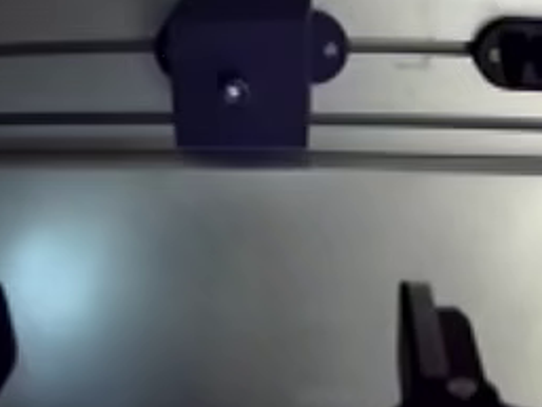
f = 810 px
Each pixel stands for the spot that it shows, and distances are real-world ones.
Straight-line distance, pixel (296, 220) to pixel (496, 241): 14 centimetres.
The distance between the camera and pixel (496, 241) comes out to 54 centimetres.
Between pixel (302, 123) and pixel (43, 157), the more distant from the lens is pixel (43, 157).
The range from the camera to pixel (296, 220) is 54 centimetres.
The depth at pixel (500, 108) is 50 centimetres.
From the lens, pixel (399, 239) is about 55 centimetres away.
